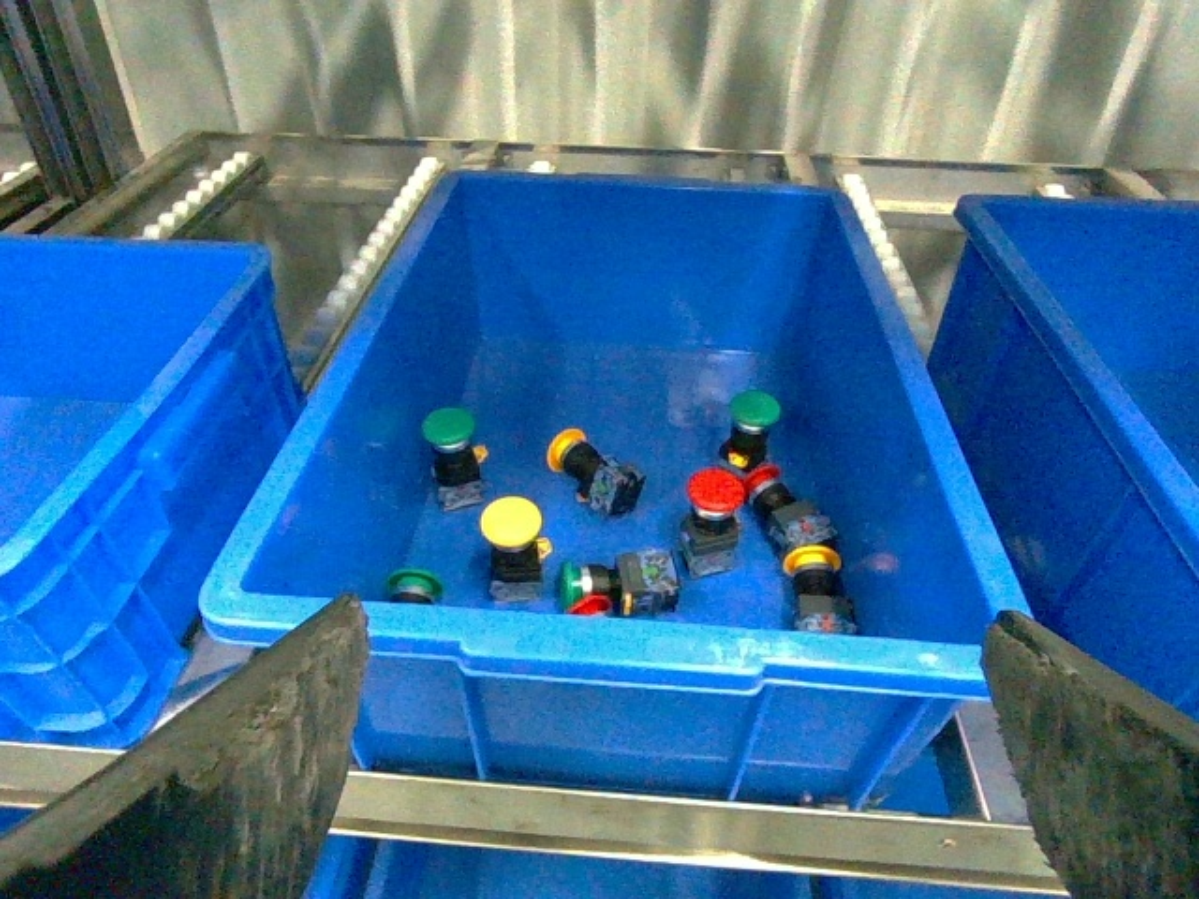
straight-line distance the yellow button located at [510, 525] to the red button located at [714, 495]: 5.4 inches
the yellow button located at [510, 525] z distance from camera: 19.0 inches
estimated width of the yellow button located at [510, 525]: 1.5 inches
